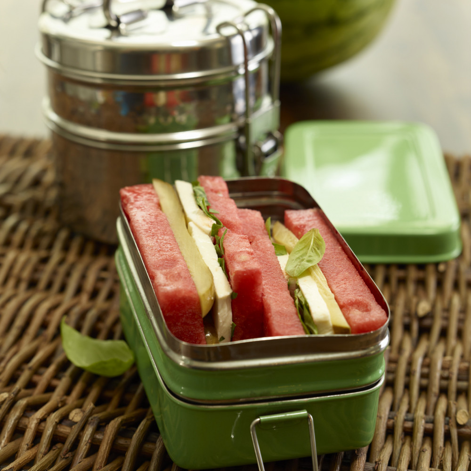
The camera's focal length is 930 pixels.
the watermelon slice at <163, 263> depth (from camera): 413 mm
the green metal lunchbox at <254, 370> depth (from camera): 380 mm
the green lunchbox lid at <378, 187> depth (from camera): 622 mm
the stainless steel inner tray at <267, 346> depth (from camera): 376 mm
